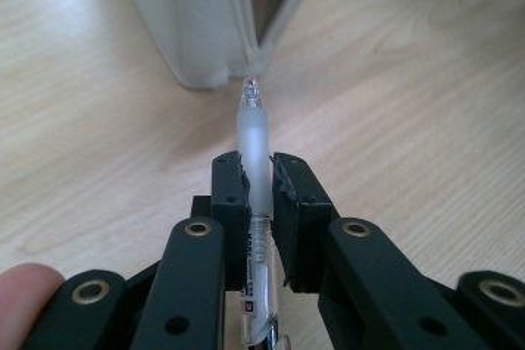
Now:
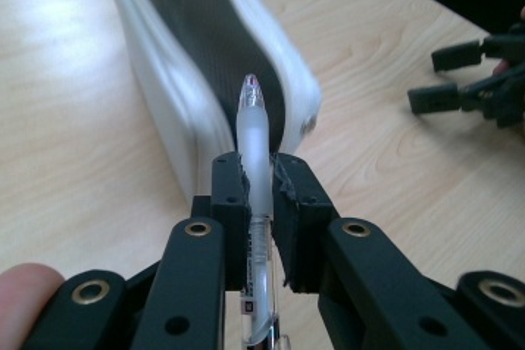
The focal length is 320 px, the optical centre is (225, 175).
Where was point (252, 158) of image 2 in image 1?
moved
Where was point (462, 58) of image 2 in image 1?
out of view
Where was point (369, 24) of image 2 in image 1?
out of view
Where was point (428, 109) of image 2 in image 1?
out of view
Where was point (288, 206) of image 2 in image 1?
on the gripper
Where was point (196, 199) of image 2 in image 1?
on the gripper
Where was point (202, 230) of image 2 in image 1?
on the gripper
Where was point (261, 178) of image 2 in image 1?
moved
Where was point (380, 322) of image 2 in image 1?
on the gripper
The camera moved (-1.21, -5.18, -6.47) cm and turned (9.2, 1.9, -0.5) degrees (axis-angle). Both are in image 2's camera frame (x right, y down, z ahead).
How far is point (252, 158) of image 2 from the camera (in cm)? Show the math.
Match in image 1: it moved, so can't triangulate
Depth by eye ≈ 9.9 cm
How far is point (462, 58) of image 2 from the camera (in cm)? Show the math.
Match in image 1: out of view, so can't triangulate
Depth by eye ≈ 32.1 cm
